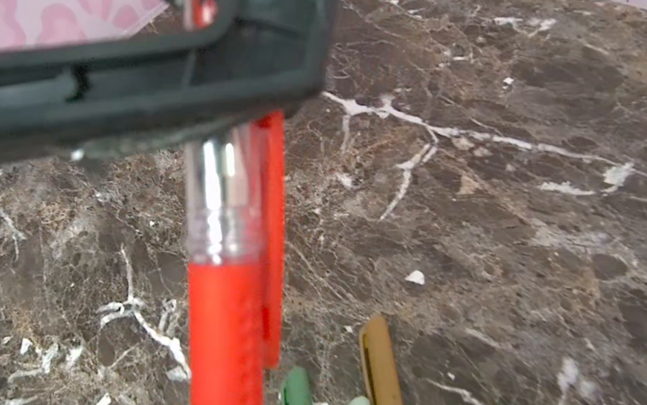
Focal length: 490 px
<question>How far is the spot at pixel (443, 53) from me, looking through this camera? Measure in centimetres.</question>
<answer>approximately 42.5 centimetres</answer>
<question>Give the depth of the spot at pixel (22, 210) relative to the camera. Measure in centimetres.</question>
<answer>approximately 36.6 centimetres</answer>
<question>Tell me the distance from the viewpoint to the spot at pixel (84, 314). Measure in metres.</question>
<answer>approximately 0.314 metres</answer>
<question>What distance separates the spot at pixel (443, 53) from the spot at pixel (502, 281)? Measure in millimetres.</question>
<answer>approximately 192 millimetres</answer>
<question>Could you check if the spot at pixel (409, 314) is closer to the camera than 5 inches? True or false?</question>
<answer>false</answer>
